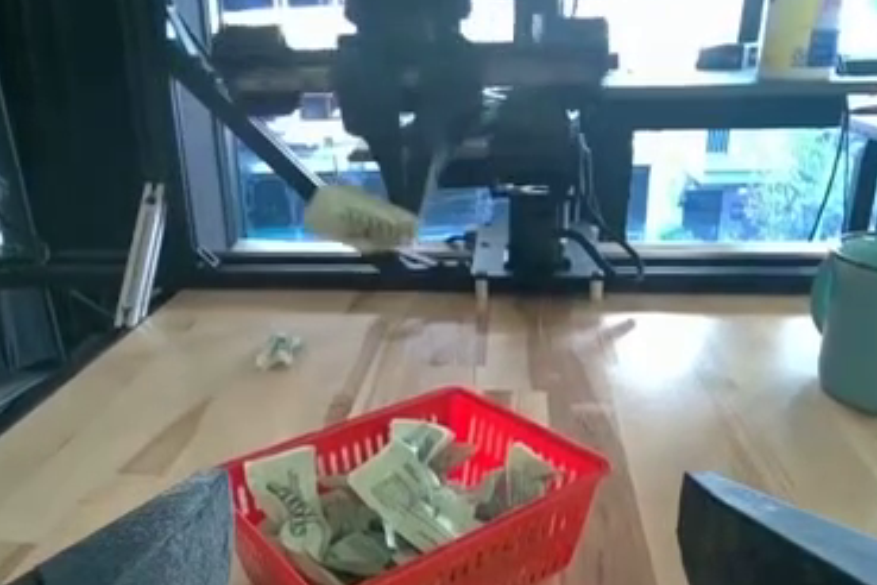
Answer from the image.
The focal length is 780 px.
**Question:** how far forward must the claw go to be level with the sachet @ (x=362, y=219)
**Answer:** 0.292 m

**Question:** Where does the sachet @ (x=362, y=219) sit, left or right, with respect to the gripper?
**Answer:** left

